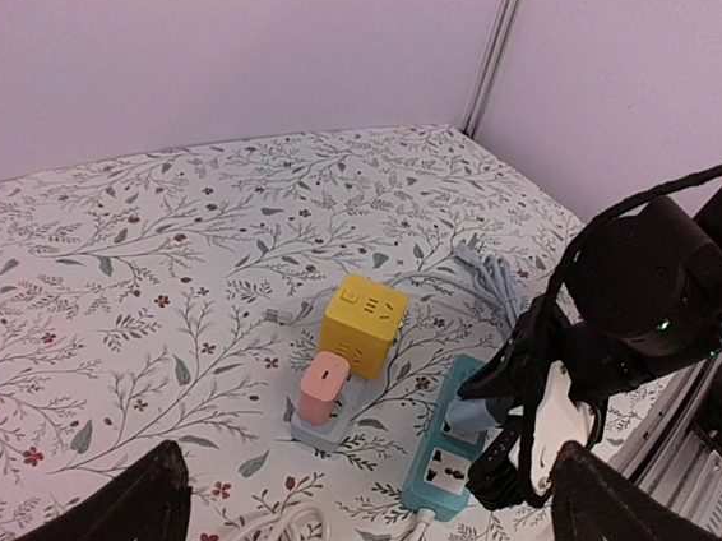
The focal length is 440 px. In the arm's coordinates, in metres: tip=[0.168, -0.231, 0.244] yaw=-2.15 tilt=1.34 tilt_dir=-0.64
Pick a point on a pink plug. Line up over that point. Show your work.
Pink plug: pixel (325, 377)
Where the gripper would land: below the picture
Offset right in the picture: about 0.008 m
Offset up in the picture: about 0.147 m
Picture right, in the arm's axes = (cos(yaw), sin(yaw)) = (cos(-2.15), sin(-2.15)) = (-0.547, -0.837)
Picture up, in the arm's axes = (-sin(yaw), cos(yaw)) = (0.837, -0.547)
Move = offset right * picture right + offset up * picture up = 0.008 * (-0.547, -0.837) + 0.147 * (0.837, -0.547) = (0.119, -0.087) m
Goal = tip + move = (0.168, -0.231) + (0.119, -0.087) = (0.287, -0.318) m
Distance to move = sqrt(0.119^2 + (-0.087)^2) = 0.147 m
Already lined up (within 0.02 m)? 0.147 >= 0.02, so no
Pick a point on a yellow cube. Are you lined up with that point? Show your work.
Yellow cube: pixel (365, 313)
Where the gripper would land: below the picture
Offset right in the picture: about 0.033 m
Offset up in the picture: about 0.202 m
Picture right, in the arm's axes = (cos(yaw), sin(yaw)) = (cos(-2.15), sin(-2.15)) = (-0.547, -0.837)
Picture up, in the arm's axes = (-sin(yaw), cos(yaw)) = (0.837, -0.547)
Move = offset right * picture right + offset up * picture up = 0.033 * (-0.547, -0.837) + 0.202 * (0.837, -0.547) = (0.151, -0.138) m
Goal = tip + move = (0.168, -0.231) + (0.151, -0.138) = (0.319, -0.369) m
Distance to move = sqrt(0.151^2 + (-0.138)^2) = 0.205 m
Lined up (within 0.02 m)? 0.205 >= 0.02, so no
